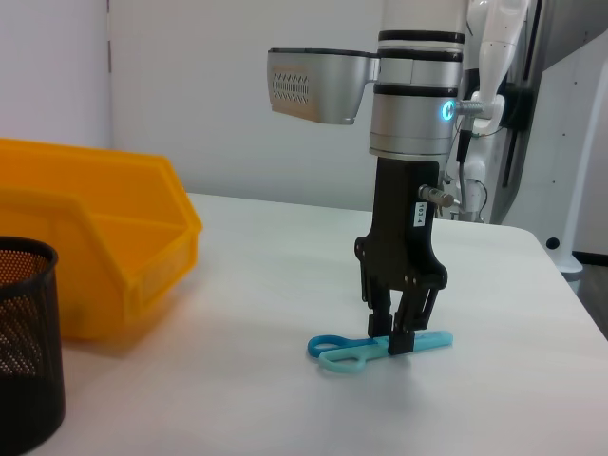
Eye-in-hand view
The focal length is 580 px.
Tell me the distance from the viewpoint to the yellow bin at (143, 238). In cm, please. Approximately 53.3 cm.
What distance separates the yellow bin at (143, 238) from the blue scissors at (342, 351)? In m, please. Approximately 0.216 m.
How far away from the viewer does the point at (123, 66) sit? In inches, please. Approximately 34.0 in.
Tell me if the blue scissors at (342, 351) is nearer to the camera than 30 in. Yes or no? Yes.
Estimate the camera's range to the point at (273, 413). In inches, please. Approximately 14.9 in.
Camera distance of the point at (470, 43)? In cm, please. Approximately 194.4 cm.
